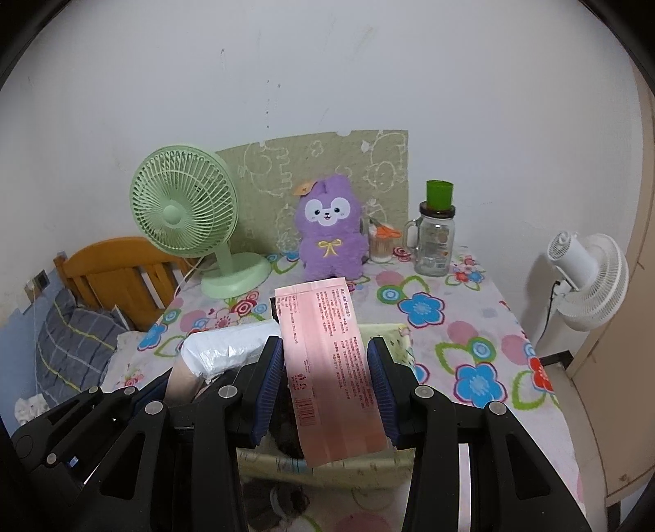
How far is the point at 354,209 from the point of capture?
19.35 inches

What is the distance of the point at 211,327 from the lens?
42.6cm

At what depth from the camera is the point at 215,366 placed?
113 millimetres

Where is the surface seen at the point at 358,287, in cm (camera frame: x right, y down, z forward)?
(6.3, 1.4, 48.0)

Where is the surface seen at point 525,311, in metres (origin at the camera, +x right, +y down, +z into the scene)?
(0.722, 0.111, 0.695)

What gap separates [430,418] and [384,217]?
0.56m

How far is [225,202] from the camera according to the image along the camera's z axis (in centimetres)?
37.6

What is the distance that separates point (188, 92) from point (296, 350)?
2.099ft

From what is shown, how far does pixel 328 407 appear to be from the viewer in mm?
102

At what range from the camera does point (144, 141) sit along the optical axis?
46.7cm

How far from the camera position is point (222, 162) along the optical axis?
1.126ft

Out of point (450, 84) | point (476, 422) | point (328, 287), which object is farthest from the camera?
point (450, 84)

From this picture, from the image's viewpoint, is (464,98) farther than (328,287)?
Yes

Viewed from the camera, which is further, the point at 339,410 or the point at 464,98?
the point at 464,98

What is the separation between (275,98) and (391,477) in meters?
0.64

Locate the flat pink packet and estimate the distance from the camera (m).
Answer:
(332, 368), 0.110 m

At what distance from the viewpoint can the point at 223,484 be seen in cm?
4.0

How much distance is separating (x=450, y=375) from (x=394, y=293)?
7.73 inches
